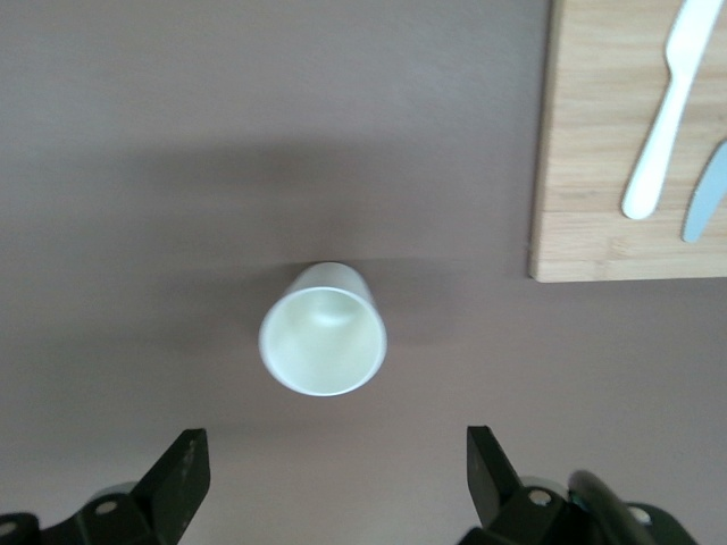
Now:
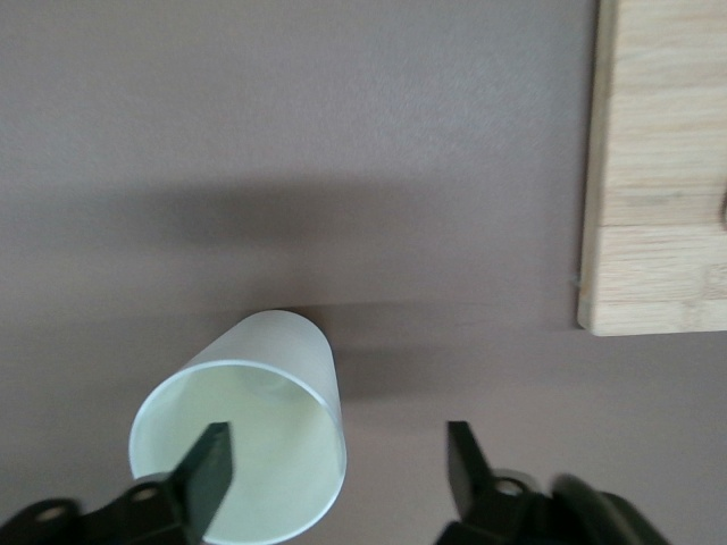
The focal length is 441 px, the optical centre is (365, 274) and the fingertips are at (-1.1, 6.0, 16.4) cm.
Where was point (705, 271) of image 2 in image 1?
[610, 242]
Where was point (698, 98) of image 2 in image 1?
[605, 132]
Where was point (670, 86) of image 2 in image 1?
[588, 124]
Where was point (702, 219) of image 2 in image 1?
[608, 208]
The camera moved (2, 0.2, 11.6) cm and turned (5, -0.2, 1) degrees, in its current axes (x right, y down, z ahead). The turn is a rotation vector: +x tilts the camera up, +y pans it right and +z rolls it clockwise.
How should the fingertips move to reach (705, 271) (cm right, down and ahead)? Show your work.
Same point in image 1: (610, 242)
Lens distortion: small
Corrected for the turn = (610, 242) rotated by (-5, 0.2, -1) degrees = (611, 276)
Shift in x = 611 - 705 = -94 px
Pixels from centre = 611 - 365 = 246 px
Depth = (focal length * move right - pixels from centre * move ahead) / shift = (441 * 2 - 246 * 11.6) / (-94) = (882 - 2853.6) / (-94) = -1971.6 / (-94) = 21.0 cm
Right of the camera ~ 16.4 cm
Down from the camera ~ -0.1 cm
From the fingertips = (right, down, depth) - fingertips = (16.4, -0.1, 21.0) - (-1.1, 6.0, 16.4) = (17.5, -6.1, 4.6) cm
Would the fingertips close on that exact spot? no
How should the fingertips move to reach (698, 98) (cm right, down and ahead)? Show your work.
Same point in image 1: (605, 132)
Lens distortion: small
Corrected for the turn = (605, 132) rotated by (-5, 0.2, -1) degrees = (599, 169)
Shift in x = 599 - 698 = -99 px
Pixels from centre = 599 - 365 = 234 px
Depth = (focal length * move right - pixels from centre * move ahead) / shift = (441 * 2 - 234 * 11.6) / (-99) = (882 - 2714.4) / (-99) = -1832.4 / (-99) = 18.5 cm
Right of the camera ~ 14.1 cm
Down from the camera ~ -7.5 cm
From the fingertips = (right, down, depth) - fingertips = (14.1, -7.5, 18.5) - (-1.1, 6.0, 16.4) = (15.2, -13.5, 2.1) cm
Would the fingertips close on that exact spot? no
